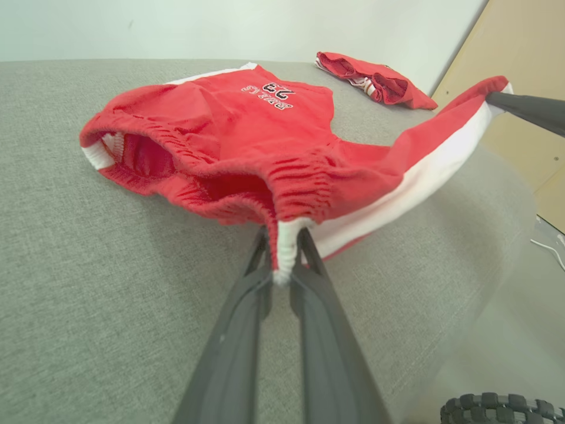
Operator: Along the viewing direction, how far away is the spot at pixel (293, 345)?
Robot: 17.2 cm, roughly.
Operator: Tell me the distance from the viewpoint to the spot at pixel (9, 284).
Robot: It's roughly 14.0 cm from the lens.
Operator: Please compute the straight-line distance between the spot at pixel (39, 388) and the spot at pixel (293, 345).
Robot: The distance is about 12.9 cm.
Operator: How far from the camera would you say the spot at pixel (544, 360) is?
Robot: 69.6 cm or so.
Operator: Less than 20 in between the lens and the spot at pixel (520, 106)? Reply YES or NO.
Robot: YES
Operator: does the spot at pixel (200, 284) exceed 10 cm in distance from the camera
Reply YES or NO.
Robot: YES
